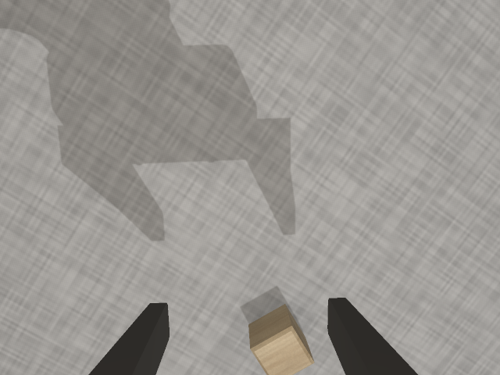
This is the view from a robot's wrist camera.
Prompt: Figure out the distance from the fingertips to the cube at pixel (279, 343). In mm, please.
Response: 44

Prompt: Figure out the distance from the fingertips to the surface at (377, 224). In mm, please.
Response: 94

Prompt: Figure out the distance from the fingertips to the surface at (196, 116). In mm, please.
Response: 100

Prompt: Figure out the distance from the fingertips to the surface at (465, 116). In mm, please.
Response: 155

